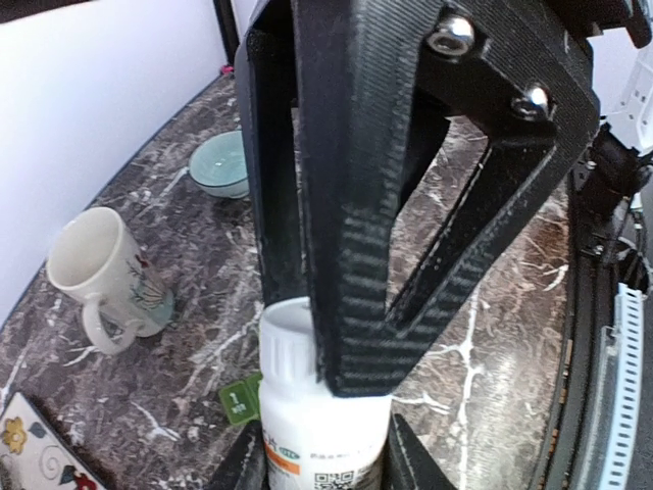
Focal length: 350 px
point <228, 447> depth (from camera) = 11.6in
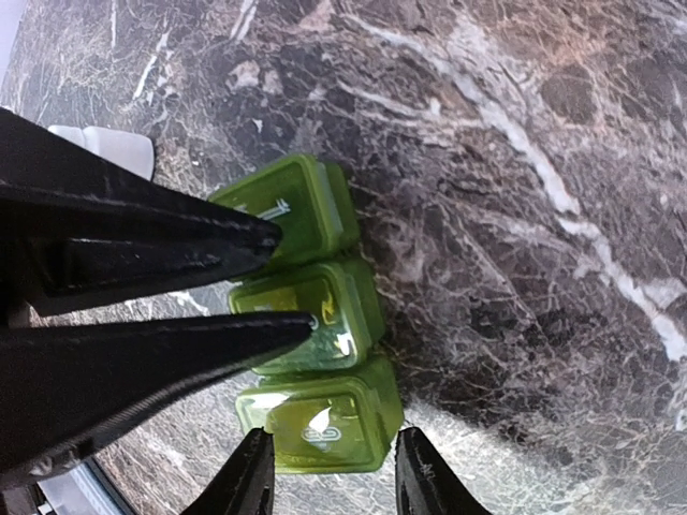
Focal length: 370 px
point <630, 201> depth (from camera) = 2.9in
